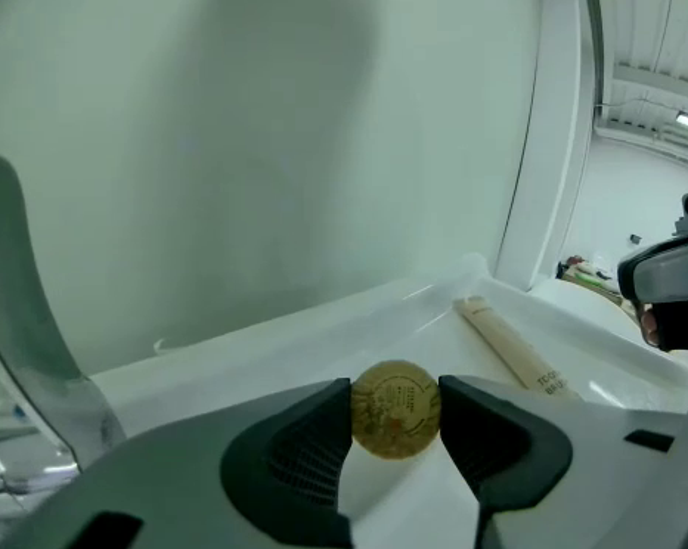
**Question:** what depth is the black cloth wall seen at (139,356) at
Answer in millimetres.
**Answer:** Not in the image.

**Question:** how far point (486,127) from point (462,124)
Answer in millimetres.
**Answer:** 144 mm.

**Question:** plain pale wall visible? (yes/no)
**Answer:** Yes.

